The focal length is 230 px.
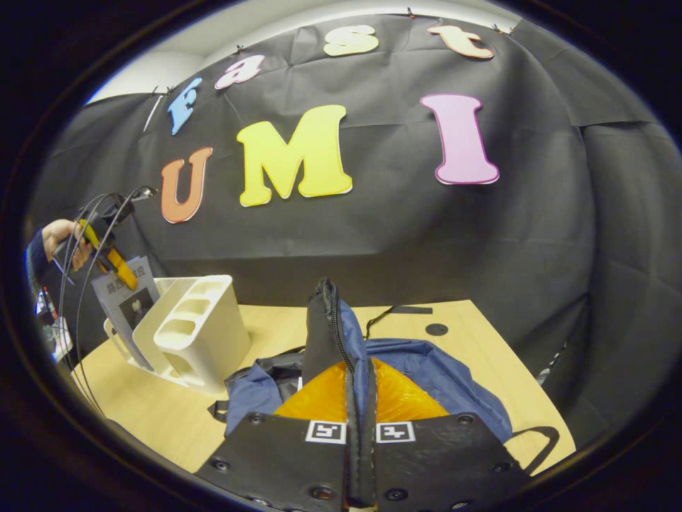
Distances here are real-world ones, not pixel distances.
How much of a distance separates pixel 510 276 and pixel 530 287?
81 millimetres

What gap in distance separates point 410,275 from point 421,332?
18.0 centimetres

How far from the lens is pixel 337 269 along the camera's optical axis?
645 mm

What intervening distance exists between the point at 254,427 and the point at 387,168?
0.595 m

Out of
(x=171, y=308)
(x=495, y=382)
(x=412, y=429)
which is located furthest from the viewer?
(x=171, y=308)

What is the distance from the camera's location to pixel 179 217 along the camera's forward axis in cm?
76.9

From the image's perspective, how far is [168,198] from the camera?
0.770 meters

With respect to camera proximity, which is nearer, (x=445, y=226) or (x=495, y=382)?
(x=495, y=382)

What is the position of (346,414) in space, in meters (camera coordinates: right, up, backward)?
(0.001, -0.072, -0.074)

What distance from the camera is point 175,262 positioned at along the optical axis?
80.8cm

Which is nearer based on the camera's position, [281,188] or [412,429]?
[412,429]

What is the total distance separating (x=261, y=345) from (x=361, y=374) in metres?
0.489

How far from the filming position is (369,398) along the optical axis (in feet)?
0.287

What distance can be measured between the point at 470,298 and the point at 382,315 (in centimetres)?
27.3

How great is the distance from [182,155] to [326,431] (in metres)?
1.109

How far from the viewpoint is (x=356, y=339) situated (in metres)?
0.142

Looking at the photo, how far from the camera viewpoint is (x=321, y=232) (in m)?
0.629

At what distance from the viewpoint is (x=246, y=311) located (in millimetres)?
729

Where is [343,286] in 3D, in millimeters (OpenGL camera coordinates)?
(7, -96, -664)

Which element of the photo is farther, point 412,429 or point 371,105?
point 371,105

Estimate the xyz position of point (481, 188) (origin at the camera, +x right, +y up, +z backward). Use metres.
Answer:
(0.337, 0.197, -0.479)

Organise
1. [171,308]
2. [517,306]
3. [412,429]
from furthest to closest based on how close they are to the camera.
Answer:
[517,306] → [171,308] → [412,429]

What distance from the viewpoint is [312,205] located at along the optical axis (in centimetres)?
62.2
